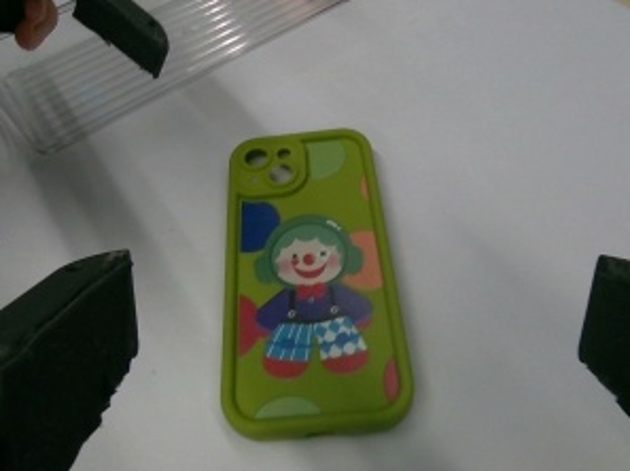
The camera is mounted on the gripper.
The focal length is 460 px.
> What would you say the width of the green clown phone case is, in cm? Digits only.
7.3
